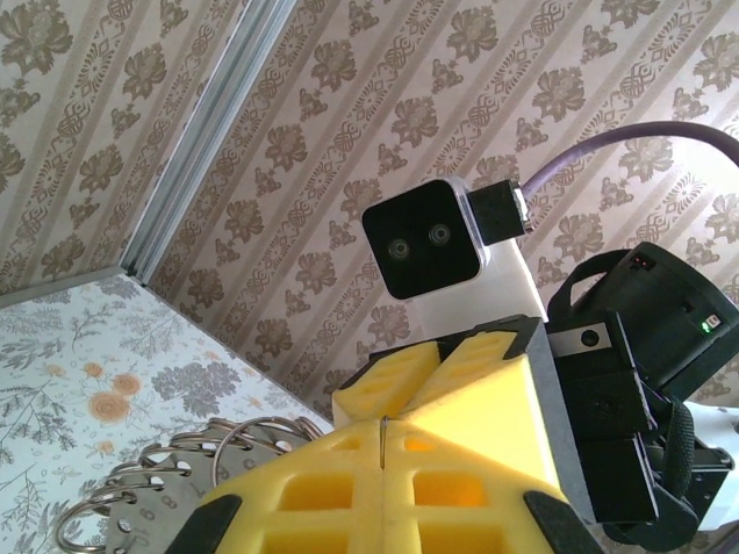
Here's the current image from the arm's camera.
<question>Find the depth of the point at <181, 174>.</question>
<answer>27.5 inches</answer>
<question>Find the depth of the point at <98, 165>.</question>
<answer>21.9 inches</answer>
<question>Find the depth of the point at <108, 249>.</question>
<answer>27.3 inches</answer>
<question>Find the depth of the point at <384, 62>.</question>
<answer>24.7 inches</answer>
<question>Find the depth of the point at <464, 288>.</question>
<answer>7.3 inches</answer>
<question>Find the depth of the point at <384, 436>.</question>
<answer>3.2 inches</answer>
<question>I need the actual distance from the point at <464, 288> to the point at <315, 358>, not the on-screen one.</question>
<answer>23.2 inches</answer>
<question>How far off is the point at <315, 358> from whoever took this picture?</question>
<answer>29.3 inches</answer>
